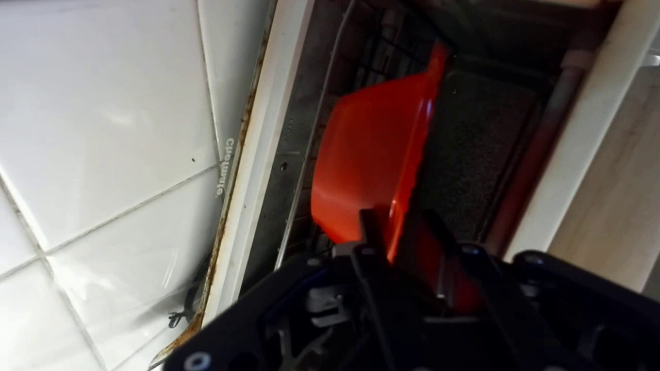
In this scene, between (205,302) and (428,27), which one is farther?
(428,27)

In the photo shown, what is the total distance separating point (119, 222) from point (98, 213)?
0.049 ft

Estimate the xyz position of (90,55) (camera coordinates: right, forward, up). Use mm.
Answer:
(-107, 168, 59)

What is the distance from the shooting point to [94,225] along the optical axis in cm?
20.2

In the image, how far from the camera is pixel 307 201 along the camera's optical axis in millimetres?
317

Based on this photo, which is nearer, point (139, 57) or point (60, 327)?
point (139, 57)

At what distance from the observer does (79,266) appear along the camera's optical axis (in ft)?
0.669

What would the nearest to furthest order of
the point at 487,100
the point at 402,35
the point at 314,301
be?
1. the point at 314,301
2. the point at 402,35
3. the point at 487,100

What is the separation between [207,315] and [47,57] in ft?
0.636

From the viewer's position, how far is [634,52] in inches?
5.87

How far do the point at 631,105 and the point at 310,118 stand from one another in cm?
19.9

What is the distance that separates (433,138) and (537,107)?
106mm

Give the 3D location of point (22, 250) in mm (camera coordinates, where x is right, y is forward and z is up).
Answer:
(-144, 176, -29)

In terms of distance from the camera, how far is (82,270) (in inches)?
8.12

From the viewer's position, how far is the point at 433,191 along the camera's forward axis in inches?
17.00

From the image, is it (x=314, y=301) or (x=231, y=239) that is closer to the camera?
(x=314, y=301)

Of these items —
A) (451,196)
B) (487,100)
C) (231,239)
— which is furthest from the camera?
(451,196)

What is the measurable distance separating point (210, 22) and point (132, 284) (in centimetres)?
16.7

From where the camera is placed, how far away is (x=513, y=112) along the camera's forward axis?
374mm

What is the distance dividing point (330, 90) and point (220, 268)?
15.3cm

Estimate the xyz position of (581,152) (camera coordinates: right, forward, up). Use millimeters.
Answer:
(105, 160, 15)

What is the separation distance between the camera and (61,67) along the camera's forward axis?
0.161 meters

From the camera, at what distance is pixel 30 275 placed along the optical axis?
0.184 metres
